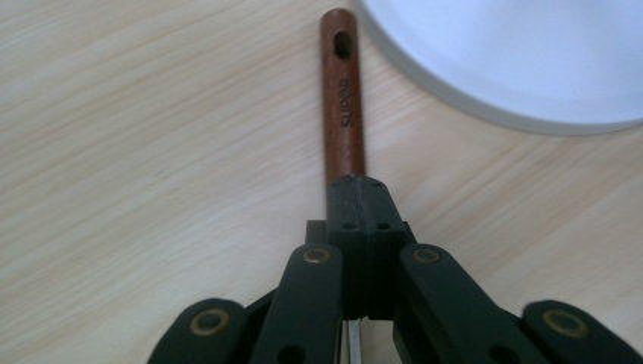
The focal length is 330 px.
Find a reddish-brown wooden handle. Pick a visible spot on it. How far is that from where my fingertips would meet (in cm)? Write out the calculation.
Where the fingertips would meet: pixel (349, 204), depth ~ 11.4 cm
Reddish-brown wooden handle: pixel (343, 97), depth ~ 14.4 cm
Ahead = object depth - fingertip depth = 14.4 - 11.4 = 3.0 cm
Right of the fingertips ~ 0.0 cm
Down from the fingertips ~ -4.4 cm
Total distance = sqrt(ahead**2 + right**2 + down**2) = sqrt(3.0**2 + 0.0**2 + (-4.4)**2) = 5.3 cm
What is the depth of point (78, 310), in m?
0.14
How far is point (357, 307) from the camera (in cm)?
8.2
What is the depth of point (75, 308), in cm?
13.5
